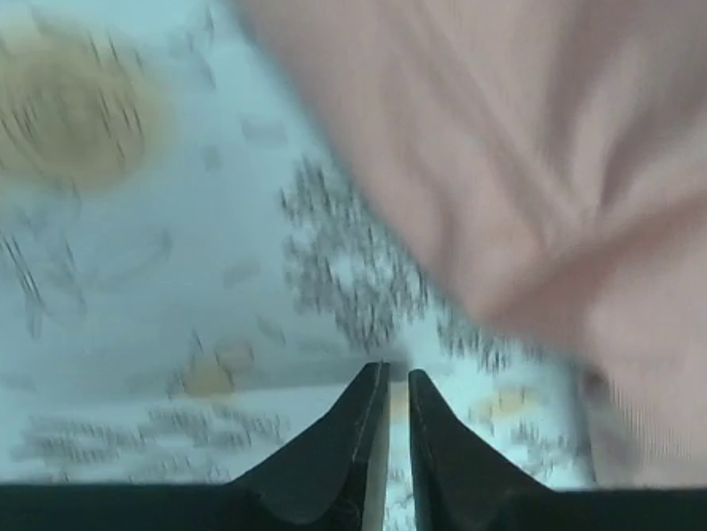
i need the depth for the spot at pixel (642, 304)
Answer in a sentence.
Answer:
I'd estimate 4.8 inches.
camera to the spot at pixel (277, 410) distance pls
Tell me briefly.
Answer:
6.2 inches, roughly.
Find the depth of the spot at pixel (569, 412). Tell me briefly.
Answer:
Depth: 6.5 inches.
In terms of distance to the camera, which is greater: the spot at pixel (240, 415) or the spot at pixel (680, 503)? Answer in a sentence.
Answer:
The more distant is the spot at pixel (240, 415).
Between the spot at pixel (569, 412) and the spot at pixel (642, 304), what's the distance? Answer in a sentence.
Answer:
My estimate is 2.1 inches.
How far does the camera sit from the spot at pixel (11, 460)? Tell me briefly.
Answer:
Estimated at 6.4 inches.
How far off is the spot at pixel (351, 298) from whoever took this picture? Answer in a sentence.
Answer:
I'd say 5.5 inches.
